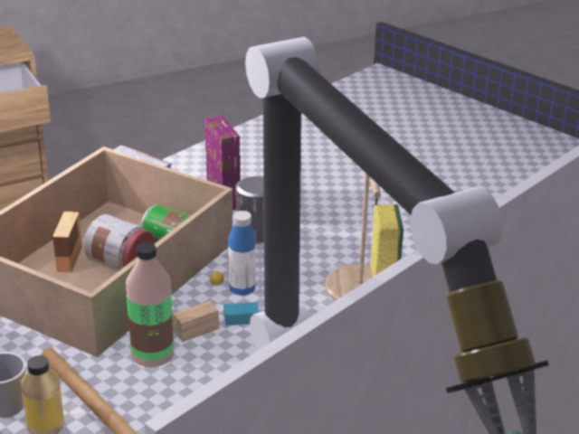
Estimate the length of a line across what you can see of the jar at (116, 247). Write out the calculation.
Real size ≈ 8.6 cm
Opposite edges: (109, 267), (126, 221)
Size in pixels = sqrt((126 - 109)^2 + (267 - 221)^2) = 49 px
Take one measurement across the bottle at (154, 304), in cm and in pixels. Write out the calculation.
Real size ≈ 6.7 cm
Opposite edges: (128, 306), (171, 303)
Size in pixels = sqrt((171 - 128)^2 + (306 - 303)^2) = 43 px
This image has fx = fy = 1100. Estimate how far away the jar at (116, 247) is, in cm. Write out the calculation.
Depth = focal length * real size / size in pixels = 1100 * 8.6 / 49 = 193.1 cm
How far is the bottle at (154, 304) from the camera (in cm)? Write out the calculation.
Depth = focal length * real size / size in pixels = 1100 * 6.7 / 43 = 171.4 cm
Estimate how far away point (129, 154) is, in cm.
220.6
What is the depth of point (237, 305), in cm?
186.6
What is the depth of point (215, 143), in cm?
211.7
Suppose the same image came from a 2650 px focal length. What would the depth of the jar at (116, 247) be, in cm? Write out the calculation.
Depth = focal length * real size / size in pixels = 2650 * 8.6 / 49 = 465.1 cm
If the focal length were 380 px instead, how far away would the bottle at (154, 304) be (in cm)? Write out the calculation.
Depth = focal length * real size / size in pixels = 380 * 6.7 / 43 = 59.2 cm
